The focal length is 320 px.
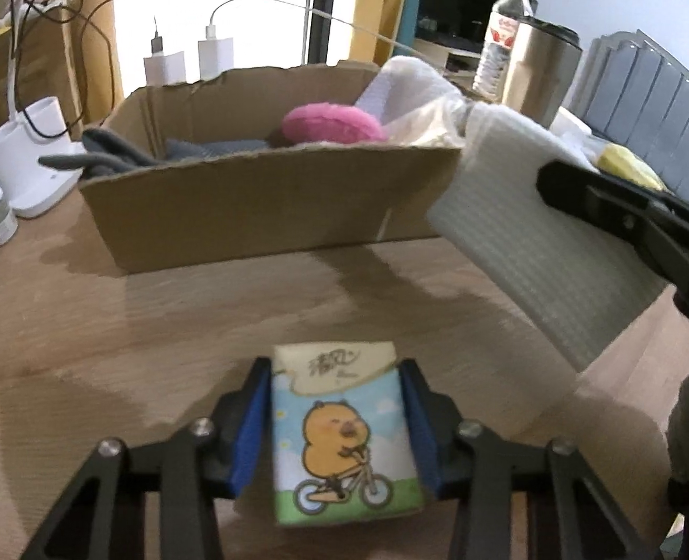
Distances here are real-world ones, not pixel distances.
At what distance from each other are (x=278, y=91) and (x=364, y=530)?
0.256 meters

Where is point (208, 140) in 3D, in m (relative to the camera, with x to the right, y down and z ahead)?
(-0.100, -0.104, 0.207)

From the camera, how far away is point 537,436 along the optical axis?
0.118m

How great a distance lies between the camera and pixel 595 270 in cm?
9.8

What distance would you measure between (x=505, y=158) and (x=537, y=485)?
4.39 inches

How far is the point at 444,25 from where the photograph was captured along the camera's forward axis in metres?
1.252

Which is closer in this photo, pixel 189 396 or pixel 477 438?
pixel 477 438

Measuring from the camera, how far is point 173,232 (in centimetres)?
13.2

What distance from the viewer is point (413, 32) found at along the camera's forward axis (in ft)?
2.739

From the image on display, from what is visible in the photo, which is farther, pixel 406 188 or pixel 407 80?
pixel 407 80

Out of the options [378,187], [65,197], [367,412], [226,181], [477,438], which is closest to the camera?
[477,438]

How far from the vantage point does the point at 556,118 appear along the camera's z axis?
0.328 m

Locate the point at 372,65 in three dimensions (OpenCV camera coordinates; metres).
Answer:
(0.022, -0.164, 0.207)

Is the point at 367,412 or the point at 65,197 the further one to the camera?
the point at 65,197

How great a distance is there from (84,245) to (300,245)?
14.3cm

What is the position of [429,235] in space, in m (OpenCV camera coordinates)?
(0.051, -0.027, 0.188)

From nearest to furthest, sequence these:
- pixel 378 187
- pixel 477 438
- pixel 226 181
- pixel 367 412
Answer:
1. pixel 477 438
2. pixel 367 412
3. pixel 226 181
4. pixel 378 187

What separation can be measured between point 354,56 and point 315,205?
0.901 meters

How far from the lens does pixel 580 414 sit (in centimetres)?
12.6

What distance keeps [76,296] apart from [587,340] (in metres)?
0.251

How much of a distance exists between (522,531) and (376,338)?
116 mm

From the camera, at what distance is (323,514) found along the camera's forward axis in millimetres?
75

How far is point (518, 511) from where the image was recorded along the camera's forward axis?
9.6 cm
